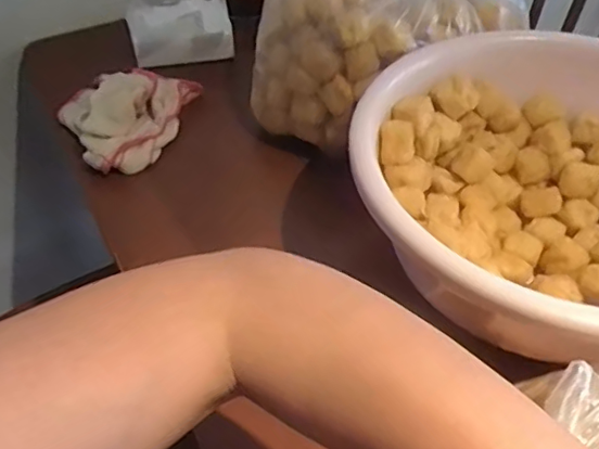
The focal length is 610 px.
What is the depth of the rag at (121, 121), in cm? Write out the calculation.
Endpoints: (57, 116), (202, 86)
Physical span ≈ 15.9 cm
Apparent span = √((202 − 57)² + (116 − 86)²) = 148 px
Depth = focal length × physical span ÷ apparent span = 610 × 15.9 ÷ 148 = 65.5 cm
